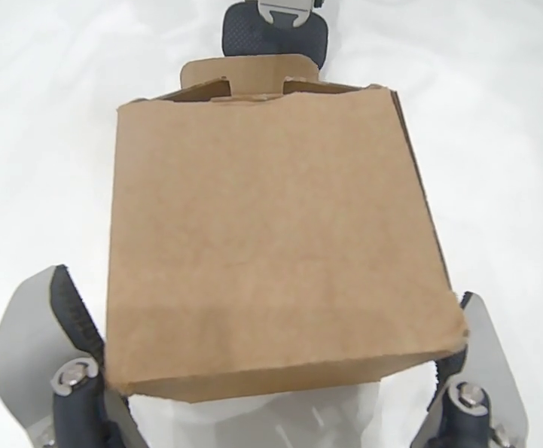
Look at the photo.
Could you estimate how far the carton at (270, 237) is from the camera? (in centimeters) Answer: 8.7 cm or so.
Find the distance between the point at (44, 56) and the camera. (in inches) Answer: It's about 9.7 in away.
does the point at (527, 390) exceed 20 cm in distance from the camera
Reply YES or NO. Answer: NO
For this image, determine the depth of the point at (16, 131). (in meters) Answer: 0.215 m from the camera.
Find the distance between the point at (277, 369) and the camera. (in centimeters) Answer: It's roughly 7.4 cm from the lens.
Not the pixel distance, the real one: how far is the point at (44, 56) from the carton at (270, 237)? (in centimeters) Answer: 24.3 cm
